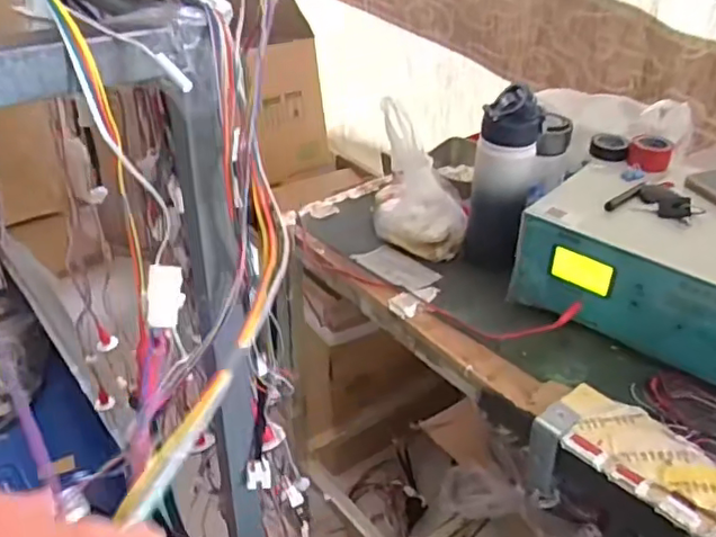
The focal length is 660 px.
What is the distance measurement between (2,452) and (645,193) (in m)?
1.49

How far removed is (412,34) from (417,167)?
698 millimetres

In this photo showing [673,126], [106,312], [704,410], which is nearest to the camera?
[704,410]

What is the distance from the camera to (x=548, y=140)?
33.28 inches

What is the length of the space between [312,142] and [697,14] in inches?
37.09

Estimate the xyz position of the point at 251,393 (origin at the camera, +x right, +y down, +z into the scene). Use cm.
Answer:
(-9.7, 11.5, 60.4)

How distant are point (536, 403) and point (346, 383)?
76.9 centimetres

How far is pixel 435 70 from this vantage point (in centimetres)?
148.9

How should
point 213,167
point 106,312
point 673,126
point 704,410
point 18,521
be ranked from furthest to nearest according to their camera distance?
point 106,312 → point 673,126 → point 704,410 → point 213,167 → point 18,521

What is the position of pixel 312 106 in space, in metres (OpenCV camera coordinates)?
(-0.112, -0.403, 1.645)

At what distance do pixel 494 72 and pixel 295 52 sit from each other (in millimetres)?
495

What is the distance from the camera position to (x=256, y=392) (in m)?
0.60

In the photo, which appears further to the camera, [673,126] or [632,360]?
[673,126]

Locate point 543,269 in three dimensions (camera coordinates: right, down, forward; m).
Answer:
(0.221, 0.001, 0.773)

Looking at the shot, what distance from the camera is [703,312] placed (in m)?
0.67

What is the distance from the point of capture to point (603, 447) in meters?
0.62

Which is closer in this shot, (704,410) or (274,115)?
(704,410)

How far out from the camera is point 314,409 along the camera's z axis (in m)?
1.34

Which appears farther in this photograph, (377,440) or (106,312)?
(377,440)

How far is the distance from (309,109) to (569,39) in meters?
0.68

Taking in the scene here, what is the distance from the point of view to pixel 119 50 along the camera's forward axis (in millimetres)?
387

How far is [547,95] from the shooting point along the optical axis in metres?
0.98

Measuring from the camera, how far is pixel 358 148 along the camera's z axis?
1777 mm
